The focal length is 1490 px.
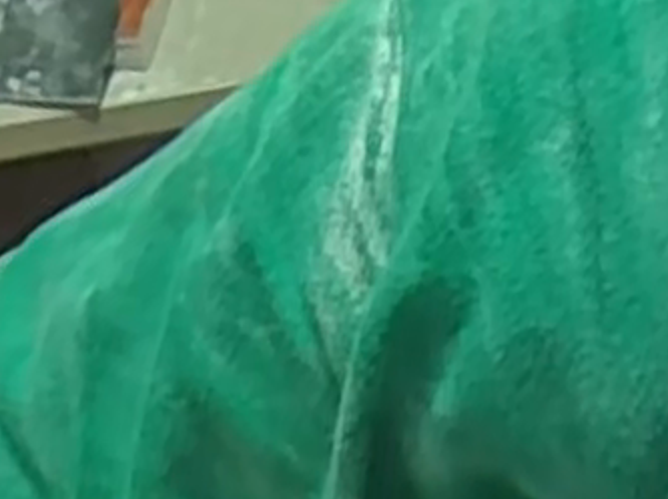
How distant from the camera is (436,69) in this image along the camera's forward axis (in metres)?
0.23

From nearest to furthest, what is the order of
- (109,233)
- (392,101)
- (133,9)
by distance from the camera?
1. (392,101)
2. (109,233)
3. (133,9)

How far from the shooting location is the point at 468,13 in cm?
22.7

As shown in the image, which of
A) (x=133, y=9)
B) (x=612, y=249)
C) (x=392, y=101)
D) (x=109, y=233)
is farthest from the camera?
(x=133, y=9)

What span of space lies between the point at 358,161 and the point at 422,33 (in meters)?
0.02

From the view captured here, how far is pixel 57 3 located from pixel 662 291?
43.6 cm

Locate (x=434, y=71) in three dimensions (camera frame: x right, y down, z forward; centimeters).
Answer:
(1.6, -2.8, 22.9)

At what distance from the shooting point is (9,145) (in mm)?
606

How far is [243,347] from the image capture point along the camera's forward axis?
0.26m

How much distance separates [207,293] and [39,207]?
16.81 inches

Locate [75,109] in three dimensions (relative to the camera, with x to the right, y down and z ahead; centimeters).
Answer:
(-10.3, -5.6, 59.6)

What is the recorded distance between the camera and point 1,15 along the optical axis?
60.1 centimetres

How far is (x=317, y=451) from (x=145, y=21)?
36.8cm

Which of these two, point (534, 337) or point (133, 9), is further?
point (133, 9)

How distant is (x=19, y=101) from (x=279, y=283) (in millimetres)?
365

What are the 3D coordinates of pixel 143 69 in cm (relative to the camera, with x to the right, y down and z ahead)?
(-7.7, -7.3, 60.7)

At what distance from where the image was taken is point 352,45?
0.792ft

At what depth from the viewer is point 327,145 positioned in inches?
9.70

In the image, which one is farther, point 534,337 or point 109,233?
point 109,233

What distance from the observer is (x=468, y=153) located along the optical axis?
21.7cm

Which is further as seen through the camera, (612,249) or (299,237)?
(299,237)

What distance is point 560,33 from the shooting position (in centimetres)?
21.0

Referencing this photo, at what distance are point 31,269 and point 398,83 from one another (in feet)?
0.36
